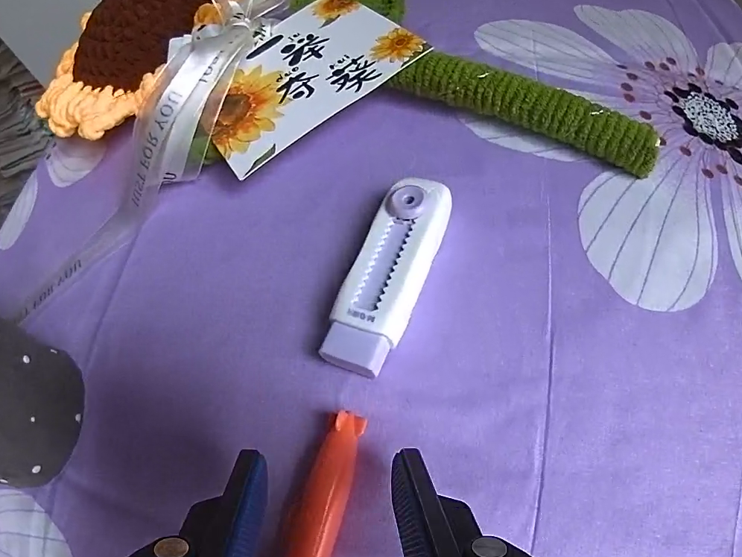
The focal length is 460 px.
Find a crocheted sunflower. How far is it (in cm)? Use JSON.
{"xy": [133, 35], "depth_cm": 22.8}
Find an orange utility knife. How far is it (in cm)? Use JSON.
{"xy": [319, 520], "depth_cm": 13.2}
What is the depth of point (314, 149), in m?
0.211
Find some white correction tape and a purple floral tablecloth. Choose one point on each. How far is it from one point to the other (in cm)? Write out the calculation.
White correction tape: at (394, 274), depth ≈ 15.3 cm
Purple floral tablecloth: at (595, 356), depth ≈ 13.5 cm
Gap in the image plane ≈ 7.2 cm
Depth gap = 15.3 - 13.5 = 1.8 cm
Total distance = √(gap in the image plane² + depth gap²) = √(7.2² + 1.8²) = 7.4 cm
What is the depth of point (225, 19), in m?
0.203
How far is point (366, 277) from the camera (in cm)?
15.7
